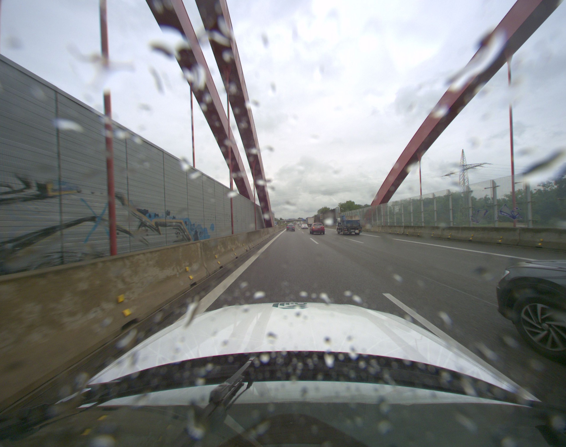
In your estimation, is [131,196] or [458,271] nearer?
[458,271]

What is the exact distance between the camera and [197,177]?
39.2 ft

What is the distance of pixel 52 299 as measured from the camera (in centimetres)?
222

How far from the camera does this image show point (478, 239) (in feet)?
46.5

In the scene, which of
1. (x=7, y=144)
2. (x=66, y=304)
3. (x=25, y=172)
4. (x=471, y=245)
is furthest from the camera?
(x=471, y=245)

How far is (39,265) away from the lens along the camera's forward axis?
4.33 m

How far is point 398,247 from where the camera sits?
42.4 ft

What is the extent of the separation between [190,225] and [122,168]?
15.2 feet

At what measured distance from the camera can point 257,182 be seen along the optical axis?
28.5 meters

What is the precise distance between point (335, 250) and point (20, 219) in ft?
35.7

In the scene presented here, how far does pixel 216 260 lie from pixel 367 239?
15051mm

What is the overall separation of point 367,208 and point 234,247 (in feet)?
110

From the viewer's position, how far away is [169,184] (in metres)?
9.15

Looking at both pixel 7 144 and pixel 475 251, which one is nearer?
pixel 7 144

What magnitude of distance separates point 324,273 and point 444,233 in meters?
16.3

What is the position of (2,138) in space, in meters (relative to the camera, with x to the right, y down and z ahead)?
(-5.17, -1.51, 3.85)

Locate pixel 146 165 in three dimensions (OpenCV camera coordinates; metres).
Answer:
(-5.13, -2.03, 7.71)

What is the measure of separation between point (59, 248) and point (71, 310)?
3.41 metres

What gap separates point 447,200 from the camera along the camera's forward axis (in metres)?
18.6

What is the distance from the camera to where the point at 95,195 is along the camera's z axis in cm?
564

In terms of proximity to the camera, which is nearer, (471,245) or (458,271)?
(458,271)

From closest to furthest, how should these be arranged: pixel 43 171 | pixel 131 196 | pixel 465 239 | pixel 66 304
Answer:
1. pixel 66 304
2. pixel 43 171
3. pixel 131 196
4. pixel 465 239

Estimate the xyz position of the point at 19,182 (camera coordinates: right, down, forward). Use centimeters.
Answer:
(-513, -76, 406)
